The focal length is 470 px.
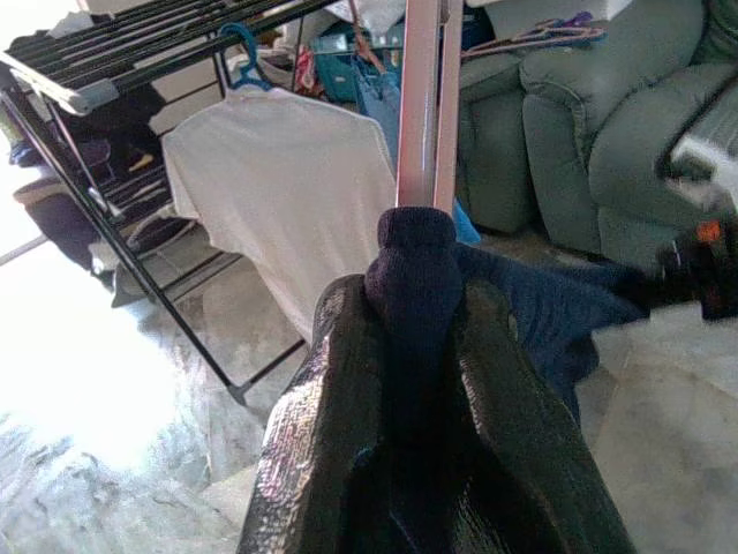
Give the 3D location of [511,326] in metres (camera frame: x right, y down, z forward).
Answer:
(0.023, 0.008, 0.075)

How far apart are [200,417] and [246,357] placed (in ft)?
0.727

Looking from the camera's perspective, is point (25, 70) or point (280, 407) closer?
point (280, 407)

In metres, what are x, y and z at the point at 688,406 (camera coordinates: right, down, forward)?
(0.697, 0.286, 0.997)

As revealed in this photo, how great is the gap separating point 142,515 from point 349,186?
0.909 m

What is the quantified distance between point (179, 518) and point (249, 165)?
0.812 meters

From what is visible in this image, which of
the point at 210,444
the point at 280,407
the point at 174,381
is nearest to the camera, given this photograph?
the point at 280,407

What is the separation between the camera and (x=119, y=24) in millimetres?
987

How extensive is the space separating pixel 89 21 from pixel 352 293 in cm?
126.8

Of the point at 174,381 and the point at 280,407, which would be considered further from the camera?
the point at 174,381

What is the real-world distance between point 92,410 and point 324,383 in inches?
64.35

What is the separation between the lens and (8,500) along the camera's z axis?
3.972ft

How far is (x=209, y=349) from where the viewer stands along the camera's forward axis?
4.908 feet

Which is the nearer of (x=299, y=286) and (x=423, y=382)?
(x=423, y=382)

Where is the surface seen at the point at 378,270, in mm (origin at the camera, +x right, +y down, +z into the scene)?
(1, -1, 78)

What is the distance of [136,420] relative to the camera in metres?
1.324

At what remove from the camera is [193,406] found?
131.3cm

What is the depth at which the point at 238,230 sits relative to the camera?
86.9 cm

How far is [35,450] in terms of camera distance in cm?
133.0

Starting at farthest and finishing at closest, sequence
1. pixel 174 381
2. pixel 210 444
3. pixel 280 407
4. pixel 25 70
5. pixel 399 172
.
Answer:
pixel 174 381, pixel 210 444, pixel 25 70, pixel 399 172, pixel 280 407

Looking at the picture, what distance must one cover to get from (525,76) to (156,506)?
1.408 meters

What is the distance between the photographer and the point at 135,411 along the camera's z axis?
1.354 m

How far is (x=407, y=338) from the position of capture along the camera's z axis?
0.240ft
